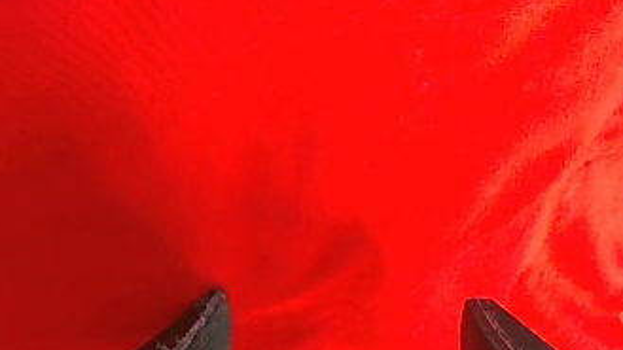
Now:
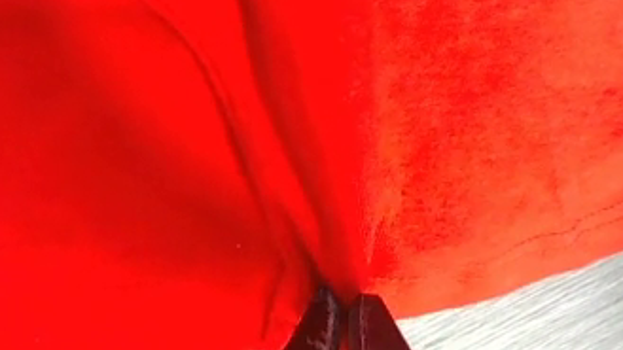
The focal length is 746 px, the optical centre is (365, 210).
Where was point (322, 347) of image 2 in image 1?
on the gripper
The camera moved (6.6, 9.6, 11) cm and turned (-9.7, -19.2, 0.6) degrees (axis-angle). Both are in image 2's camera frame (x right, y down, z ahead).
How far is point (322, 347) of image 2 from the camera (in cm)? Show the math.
In image 1: it moves with the camera, so can't triangulate
Depth ≈ 11.1 cm
